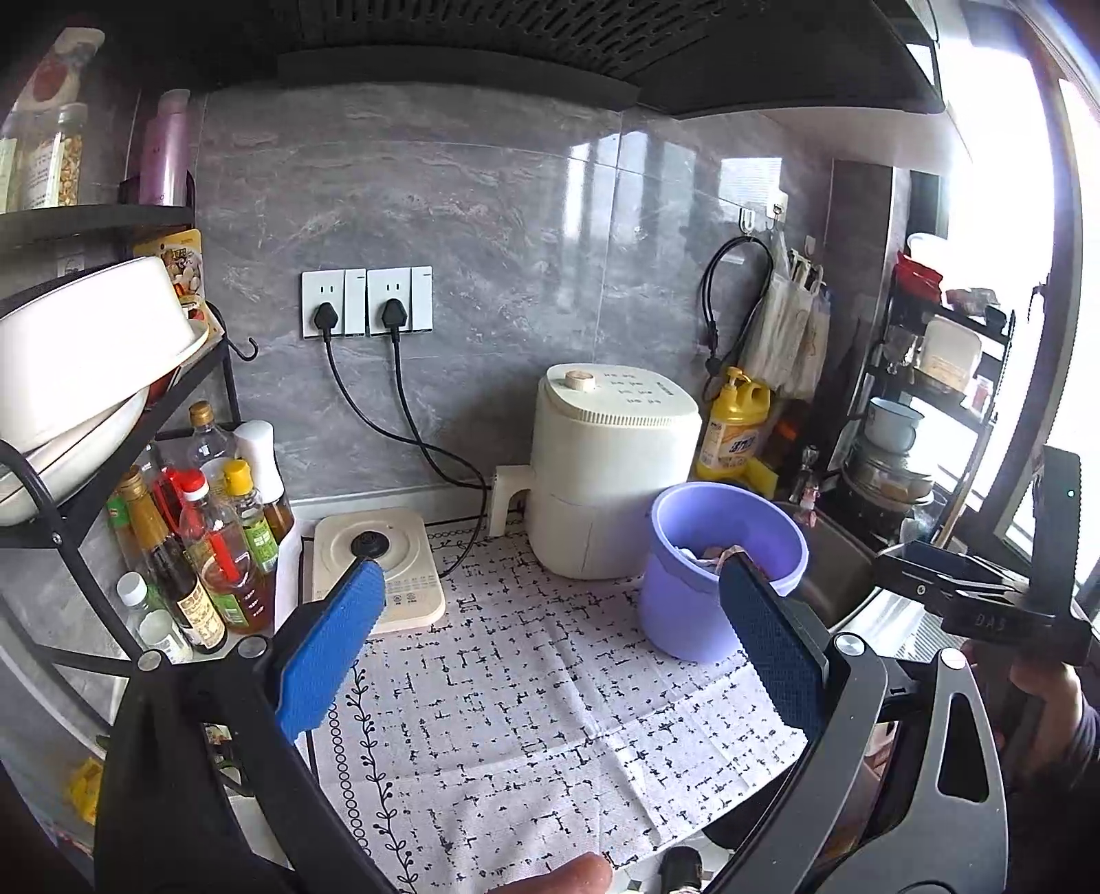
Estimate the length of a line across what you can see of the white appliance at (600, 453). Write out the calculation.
Actual span: about 31.1 cm
Opposite edges: (546, 568), (641, 369)
Span in the image = sqrt((641 - 546)^2 + (568 - 369)^2) = 221 px
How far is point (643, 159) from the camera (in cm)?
53.7
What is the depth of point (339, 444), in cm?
56.3
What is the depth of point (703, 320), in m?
0.727
